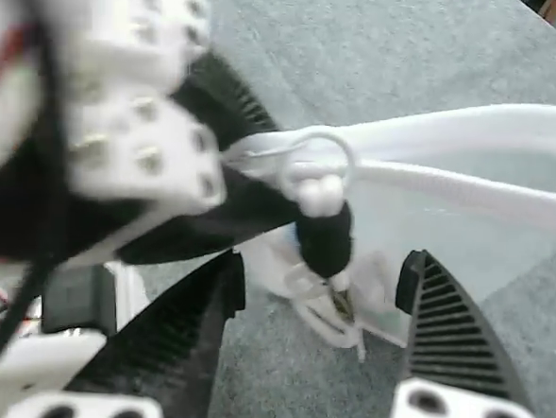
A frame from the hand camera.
distance from camera to the black toggle seen at (326, 243) (centimeters)	14
distance from camera to the surface at (374, 413) (centimeters)	28
the surface at (136, 401) camera range (centimeters)	8
farther from viewpoint the surface at (144, 106) vs the surface at (349, 33)	surface at (349, 33)
the surface at (514, 58) vs the surface at (436, 315) nearer	surface at (436, 315)
